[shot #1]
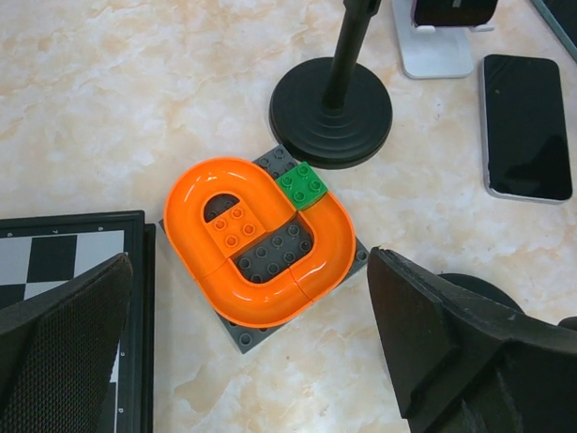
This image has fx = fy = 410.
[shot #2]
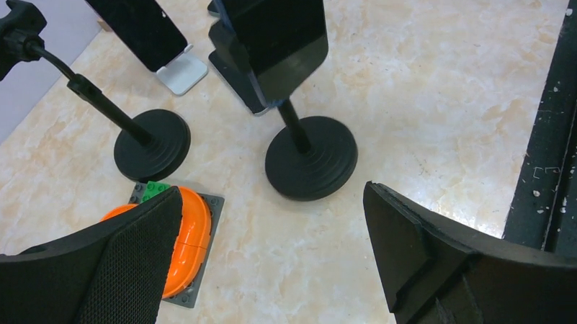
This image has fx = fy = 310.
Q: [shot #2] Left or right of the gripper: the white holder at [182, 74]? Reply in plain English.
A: Relative to the end effector, the white holder at [182, 74] falls on the left.
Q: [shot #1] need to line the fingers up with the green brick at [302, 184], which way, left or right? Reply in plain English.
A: Aligning the TCP with the green brick at [302, 184] requires a shift to the right.
